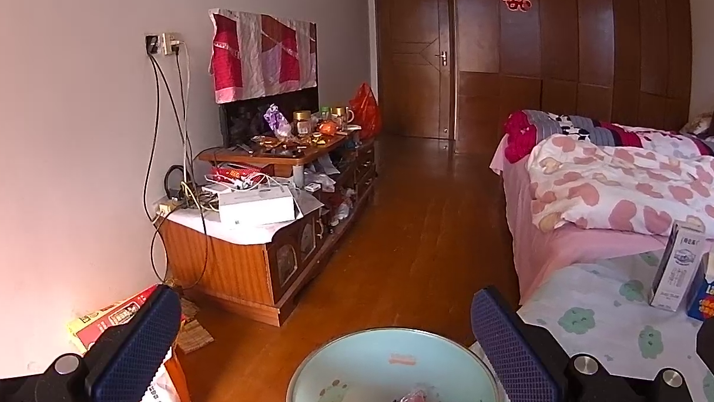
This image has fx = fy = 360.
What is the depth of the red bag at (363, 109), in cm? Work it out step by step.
Real span ≈ 30.5 cm
Endpoints: (357, 90), (372, 137)
Apparent span = √((372 - 357)² + (137 - 90)²) = 49 px
Depth = focal length × real span / apparent span = 360 × 30.5 / 49 = 224.1 cm
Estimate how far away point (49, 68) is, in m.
0.80
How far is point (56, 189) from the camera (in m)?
0.88
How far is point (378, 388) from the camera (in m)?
0.45
